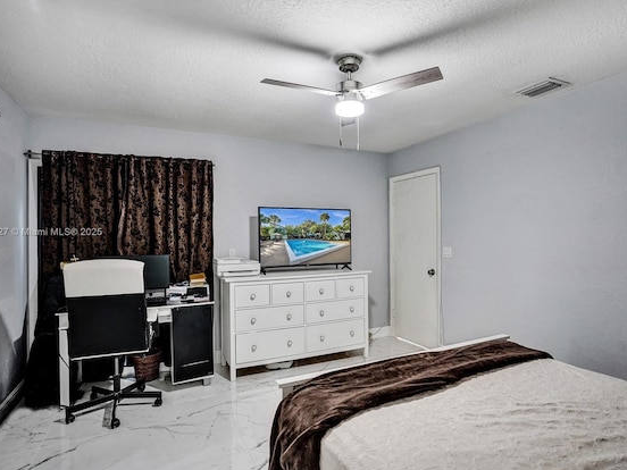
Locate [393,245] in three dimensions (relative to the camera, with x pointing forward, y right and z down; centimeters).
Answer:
(493, 104, 14)

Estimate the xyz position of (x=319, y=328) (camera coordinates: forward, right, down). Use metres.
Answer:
(3.87, 0.07, 0.94)

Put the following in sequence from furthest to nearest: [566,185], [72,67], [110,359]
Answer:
[110,359]
[566,185]
[72,67]

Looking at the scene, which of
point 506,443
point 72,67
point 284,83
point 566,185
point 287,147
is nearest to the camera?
point 506,443

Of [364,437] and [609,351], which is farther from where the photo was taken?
[609,351]

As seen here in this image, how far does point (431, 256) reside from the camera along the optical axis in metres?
4.32

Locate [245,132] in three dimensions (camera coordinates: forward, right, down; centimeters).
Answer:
(396, -69, -106)

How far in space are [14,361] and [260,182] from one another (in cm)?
265

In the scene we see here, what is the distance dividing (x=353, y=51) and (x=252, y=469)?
8.08ft

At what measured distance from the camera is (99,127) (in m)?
3.64

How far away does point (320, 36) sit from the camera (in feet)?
6.78

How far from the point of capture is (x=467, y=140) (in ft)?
12.5

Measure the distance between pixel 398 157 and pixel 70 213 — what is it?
3600mm

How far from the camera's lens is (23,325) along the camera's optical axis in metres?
3.25

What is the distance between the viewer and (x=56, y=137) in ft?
11.5

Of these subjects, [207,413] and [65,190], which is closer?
[207,413]

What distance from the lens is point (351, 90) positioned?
7.66 ft

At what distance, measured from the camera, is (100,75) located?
2.57 meters

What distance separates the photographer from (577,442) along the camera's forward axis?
1320mm

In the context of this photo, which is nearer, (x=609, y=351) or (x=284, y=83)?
(x=284, y=83)

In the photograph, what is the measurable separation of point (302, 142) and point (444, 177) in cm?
164

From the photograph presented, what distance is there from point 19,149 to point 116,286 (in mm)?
1569

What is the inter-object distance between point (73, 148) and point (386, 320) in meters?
3.96
